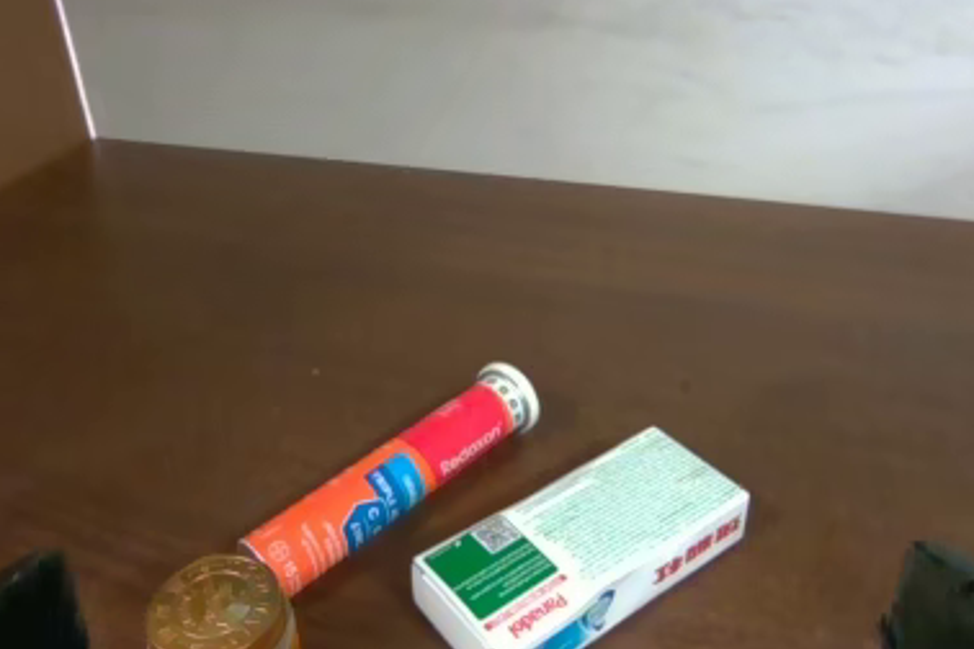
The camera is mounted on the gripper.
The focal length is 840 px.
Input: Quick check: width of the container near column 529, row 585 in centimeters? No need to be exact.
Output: 5 cm
